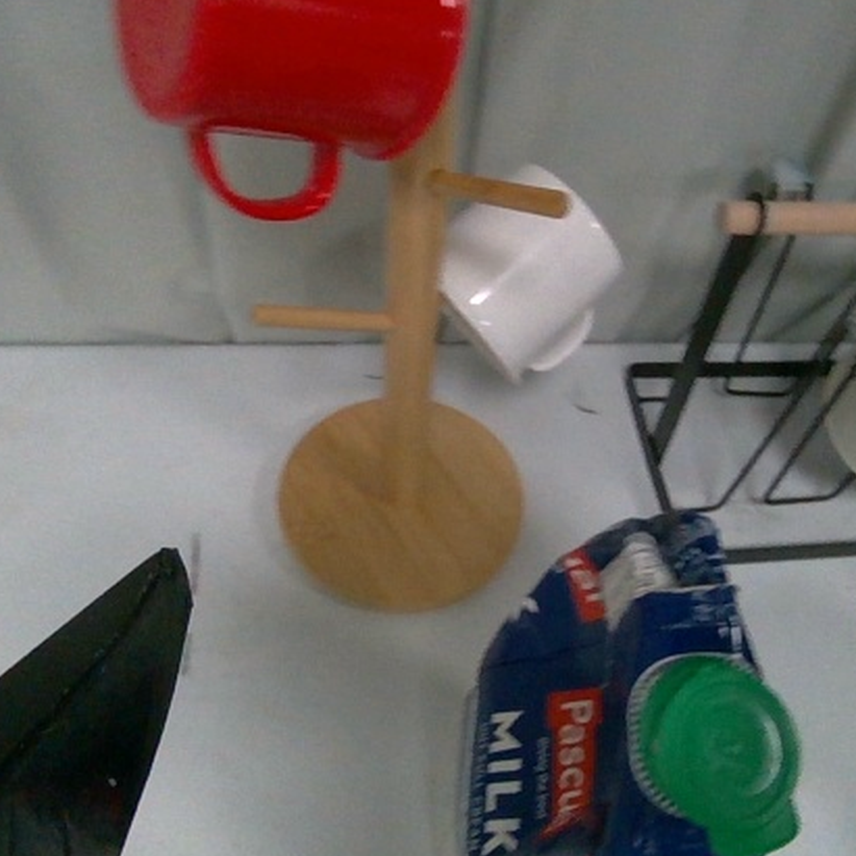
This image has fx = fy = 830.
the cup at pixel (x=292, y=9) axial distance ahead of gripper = 12.9 centimeters
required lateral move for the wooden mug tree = left
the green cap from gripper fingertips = 8.7 centimeters
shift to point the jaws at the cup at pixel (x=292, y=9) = left 4.2 centimeters, up 4.9 centimeters
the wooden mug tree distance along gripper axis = 25.2 centimeters
